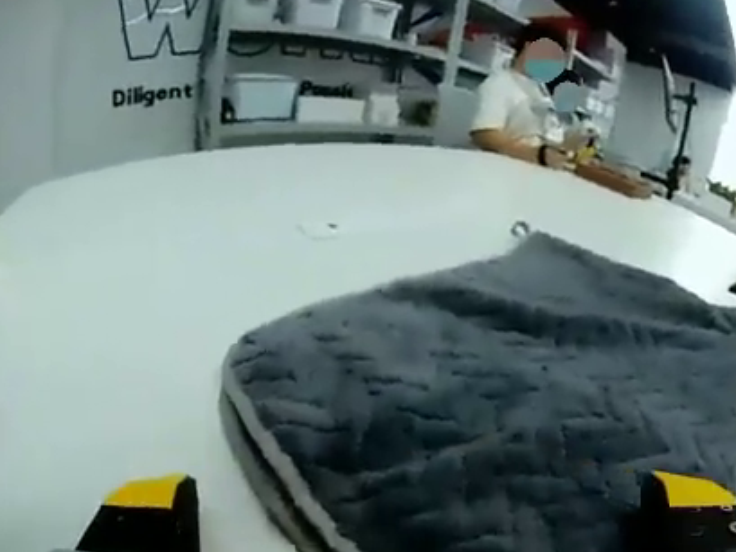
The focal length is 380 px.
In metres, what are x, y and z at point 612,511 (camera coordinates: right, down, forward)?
(0.087, 0.085, 0.098)

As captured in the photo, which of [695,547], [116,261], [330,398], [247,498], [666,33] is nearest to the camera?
[695,547]

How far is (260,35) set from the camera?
182.4 centimetres

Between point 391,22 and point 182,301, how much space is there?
228.8cm

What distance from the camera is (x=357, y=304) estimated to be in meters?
0.235

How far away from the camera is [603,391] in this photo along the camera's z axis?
6.53 inches

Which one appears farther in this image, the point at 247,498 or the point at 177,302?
the point at 177,302

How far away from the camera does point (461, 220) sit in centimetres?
46.0

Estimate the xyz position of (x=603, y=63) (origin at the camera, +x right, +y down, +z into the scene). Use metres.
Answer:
(2.822, -2.808, 3.607)

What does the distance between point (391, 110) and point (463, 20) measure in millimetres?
825

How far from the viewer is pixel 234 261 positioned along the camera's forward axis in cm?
30.1

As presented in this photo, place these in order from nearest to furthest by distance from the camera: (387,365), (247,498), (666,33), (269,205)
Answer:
1. (247,498)
2. (387,365)
3. (269,205)
4. (666,33)

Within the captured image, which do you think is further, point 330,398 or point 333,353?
point 333,353

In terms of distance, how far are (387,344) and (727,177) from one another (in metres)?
5.718

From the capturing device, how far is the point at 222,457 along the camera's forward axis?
0.456 feet

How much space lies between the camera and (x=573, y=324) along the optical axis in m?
0.226

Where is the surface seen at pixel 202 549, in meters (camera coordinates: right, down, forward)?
(-0.063, 0.093, 0.101)

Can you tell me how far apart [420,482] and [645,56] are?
19.871 feet

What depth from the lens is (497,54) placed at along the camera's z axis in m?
2.422

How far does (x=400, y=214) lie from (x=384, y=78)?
271.1 cm

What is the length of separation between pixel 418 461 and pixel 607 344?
165 millimetres

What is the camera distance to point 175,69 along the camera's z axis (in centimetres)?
188.1

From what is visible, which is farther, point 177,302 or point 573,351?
point 177,302
